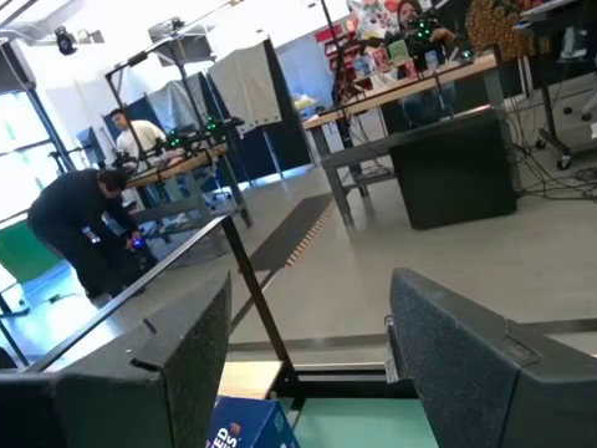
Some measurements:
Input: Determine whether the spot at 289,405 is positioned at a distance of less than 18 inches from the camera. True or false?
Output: true
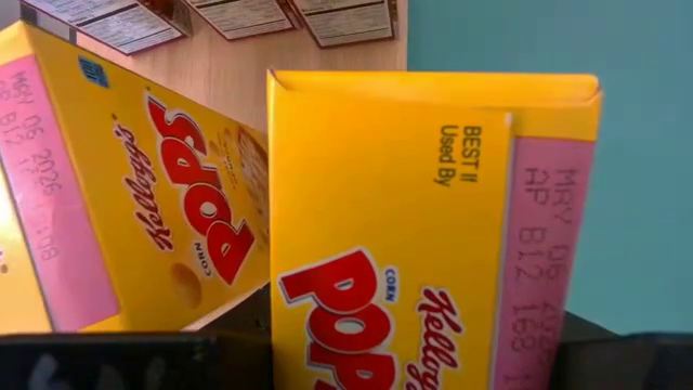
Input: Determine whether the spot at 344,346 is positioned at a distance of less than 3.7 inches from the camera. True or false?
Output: true
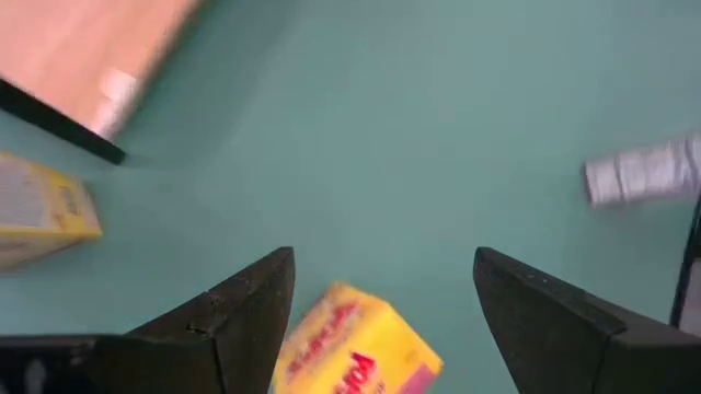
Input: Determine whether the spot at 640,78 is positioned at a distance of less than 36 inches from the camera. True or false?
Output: true
